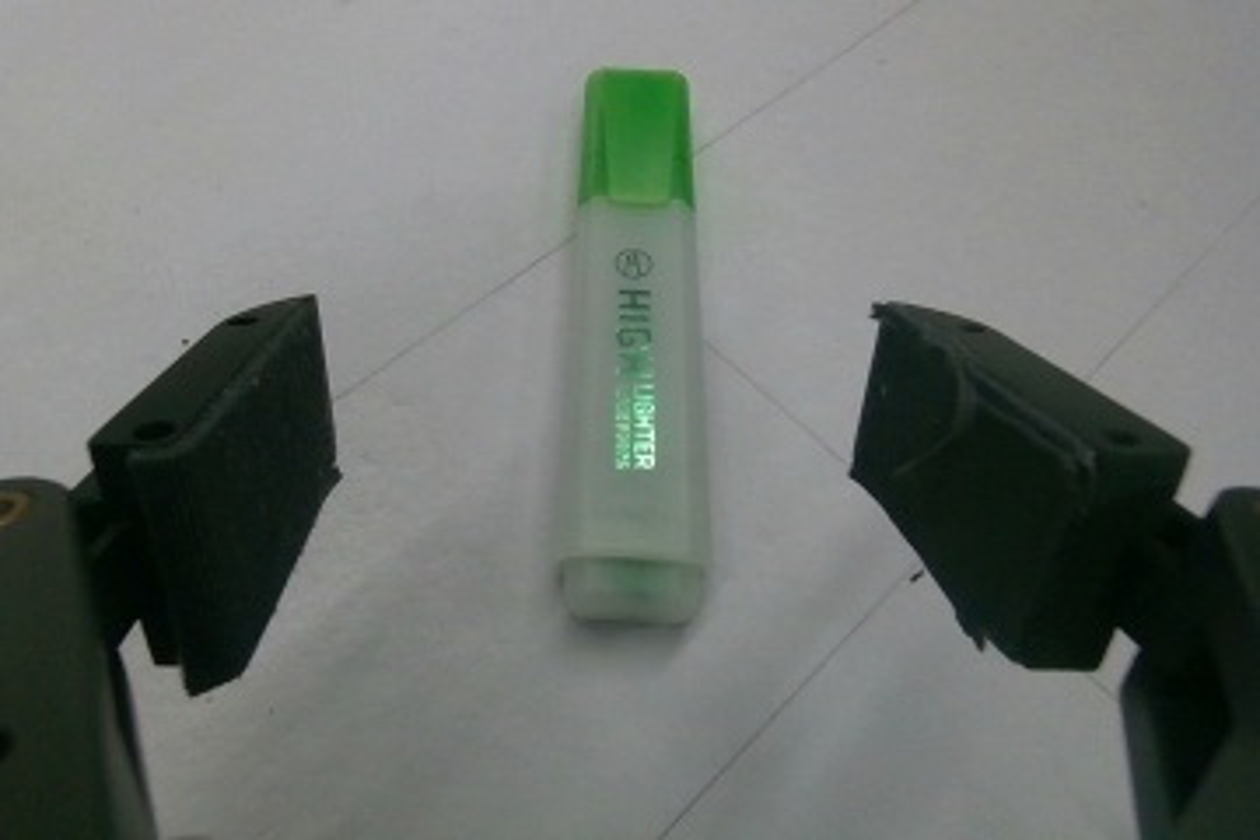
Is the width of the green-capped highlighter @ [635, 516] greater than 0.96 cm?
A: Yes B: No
A
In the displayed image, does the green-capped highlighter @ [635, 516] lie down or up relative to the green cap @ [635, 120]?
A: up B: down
B
